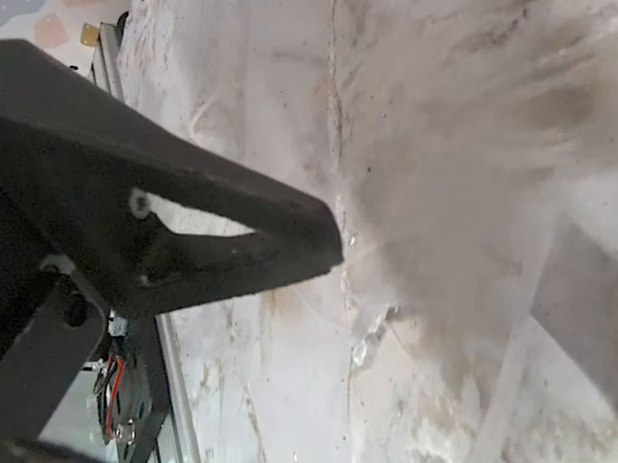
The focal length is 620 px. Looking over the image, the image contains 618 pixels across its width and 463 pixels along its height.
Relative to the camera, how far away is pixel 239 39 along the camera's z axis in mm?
325

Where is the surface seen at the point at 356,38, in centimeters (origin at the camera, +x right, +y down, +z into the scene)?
(1.9, -6.5, 22.3)

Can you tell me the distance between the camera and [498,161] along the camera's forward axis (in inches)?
6.02

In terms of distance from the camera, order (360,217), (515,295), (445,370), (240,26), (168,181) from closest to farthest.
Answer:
(168,181) < (515,295) < (445,370) < (360,217) < (240,26)

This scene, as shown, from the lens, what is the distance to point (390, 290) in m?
0.191

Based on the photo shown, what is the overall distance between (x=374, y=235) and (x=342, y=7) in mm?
88

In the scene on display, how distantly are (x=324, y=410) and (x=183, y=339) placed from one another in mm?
155

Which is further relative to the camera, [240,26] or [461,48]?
[240,26]

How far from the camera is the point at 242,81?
31.6cm

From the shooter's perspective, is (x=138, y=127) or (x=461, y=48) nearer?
(x=138, y=127)

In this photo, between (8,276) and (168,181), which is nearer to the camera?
(168,181)

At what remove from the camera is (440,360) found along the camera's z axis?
166 millimetres

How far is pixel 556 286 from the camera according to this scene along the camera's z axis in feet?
0.435

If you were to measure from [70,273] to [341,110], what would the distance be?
107 mm

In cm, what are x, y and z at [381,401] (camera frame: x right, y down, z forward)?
(2.4, 4.9, 18.9)

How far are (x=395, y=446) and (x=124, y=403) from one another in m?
0.259

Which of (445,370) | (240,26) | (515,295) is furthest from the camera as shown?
(240,26)

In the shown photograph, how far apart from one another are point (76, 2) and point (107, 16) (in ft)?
0.089

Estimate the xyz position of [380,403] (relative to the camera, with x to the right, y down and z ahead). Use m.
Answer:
(0.023, 0.049, 0.189)

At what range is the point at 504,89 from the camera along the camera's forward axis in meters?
0.154

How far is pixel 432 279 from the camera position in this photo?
17.2 centimetres

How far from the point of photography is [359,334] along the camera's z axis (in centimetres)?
20.3

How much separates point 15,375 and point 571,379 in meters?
0.122
